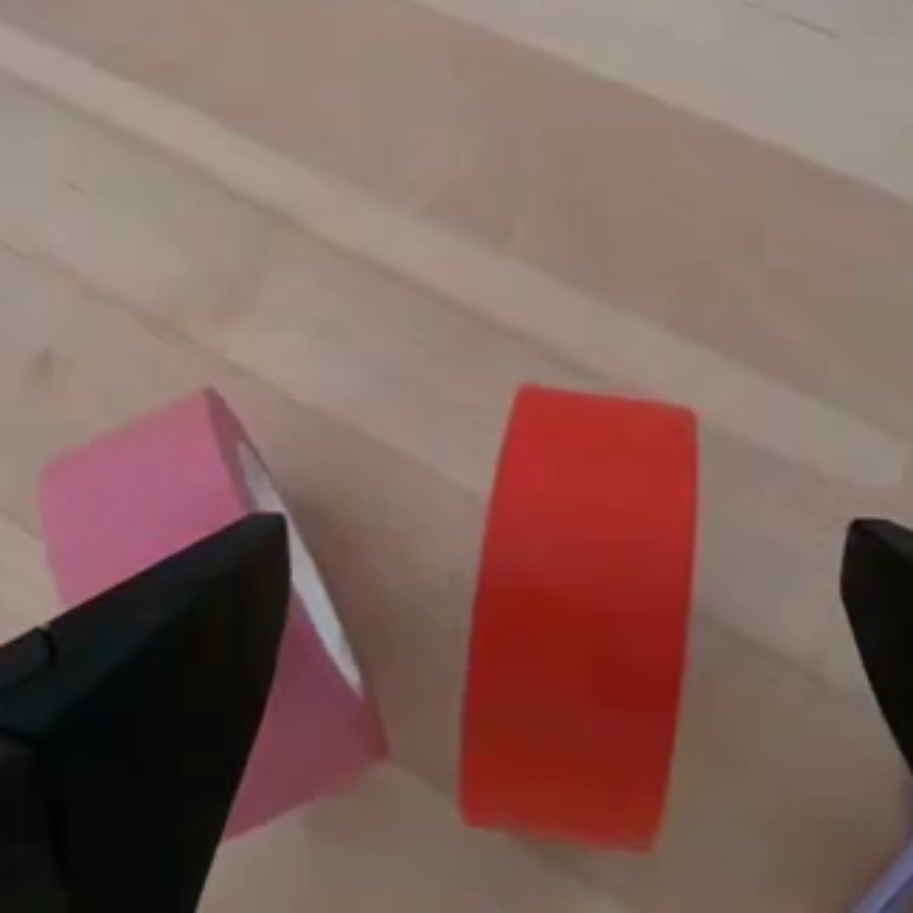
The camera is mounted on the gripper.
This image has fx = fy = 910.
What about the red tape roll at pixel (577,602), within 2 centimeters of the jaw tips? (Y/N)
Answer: Y
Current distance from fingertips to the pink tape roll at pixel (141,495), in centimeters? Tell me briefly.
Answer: 5.5 centimeters in a straight line.
